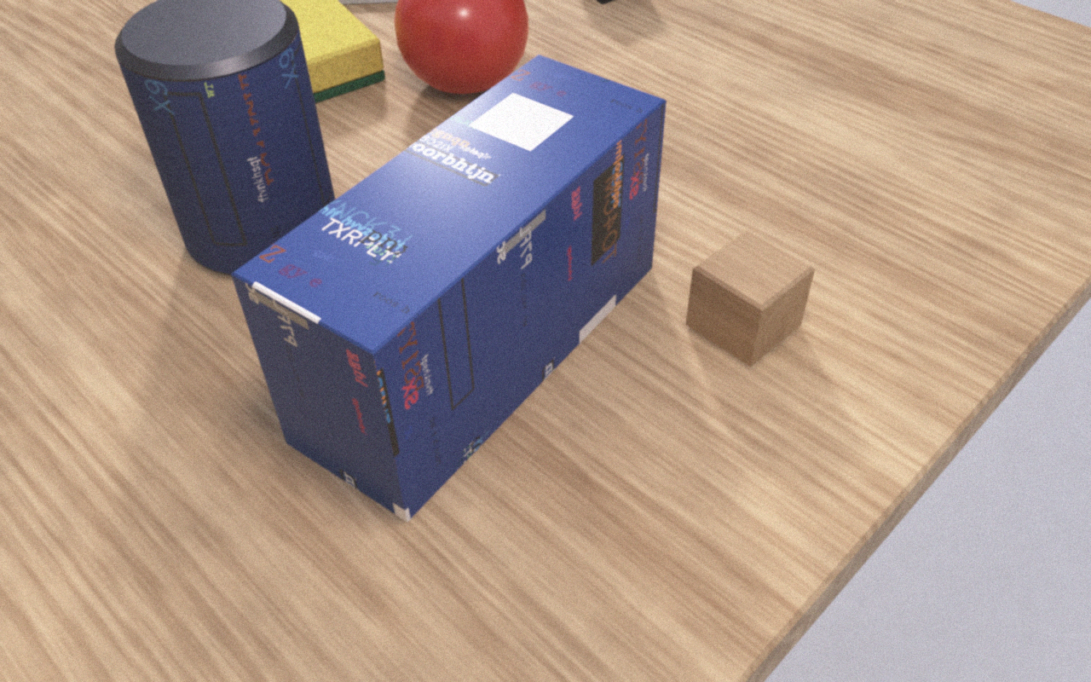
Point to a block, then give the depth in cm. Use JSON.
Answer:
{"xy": [748, 297], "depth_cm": 38.8}

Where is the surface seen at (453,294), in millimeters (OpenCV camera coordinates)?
(-30, -15, 317)

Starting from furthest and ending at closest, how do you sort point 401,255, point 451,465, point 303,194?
point 303,194, point 451,465, point 401,255

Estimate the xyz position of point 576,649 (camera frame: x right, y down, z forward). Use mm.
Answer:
(10, 102, 323)

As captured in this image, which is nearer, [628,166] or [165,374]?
[628,166]

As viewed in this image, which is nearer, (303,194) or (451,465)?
(451,465)

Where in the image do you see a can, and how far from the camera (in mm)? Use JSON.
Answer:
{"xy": [228, 122], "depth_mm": 392}

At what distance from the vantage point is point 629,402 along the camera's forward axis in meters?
0.397

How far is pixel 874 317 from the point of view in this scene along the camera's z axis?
0.430 m

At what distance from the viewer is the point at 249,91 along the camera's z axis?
0.388 meters

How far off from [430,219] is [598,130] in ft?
0.264

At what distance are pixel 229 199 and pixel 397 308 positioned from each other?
15.1cm

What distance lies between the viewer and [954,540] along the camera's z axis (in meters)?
1.263

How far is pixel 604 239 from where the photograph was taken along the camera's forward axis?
39.6 cm

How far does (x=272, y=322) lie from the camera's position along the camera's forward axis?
32.3cm

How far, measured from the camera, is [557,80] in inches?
15.74

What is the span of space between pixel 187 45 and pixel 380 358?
0.583 feet

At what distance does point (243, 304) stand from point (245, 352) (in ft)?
0.320

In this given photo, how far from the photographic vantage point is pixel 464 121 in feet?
1.246
